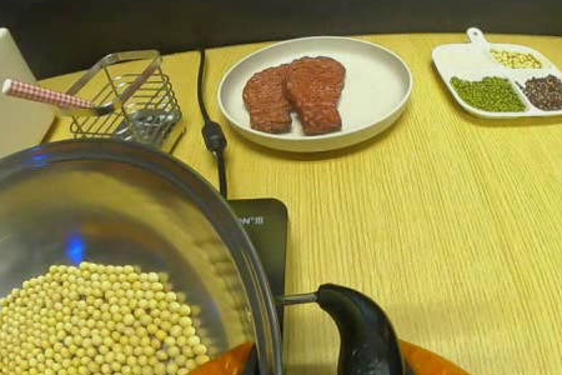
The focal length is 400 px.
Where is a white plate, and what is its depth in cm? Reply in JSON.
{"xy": [375, 99], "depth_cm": 42.1}
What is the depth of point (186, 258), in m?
0.197
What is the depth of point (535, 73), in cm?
42.2
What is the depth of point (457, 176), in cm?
34.4
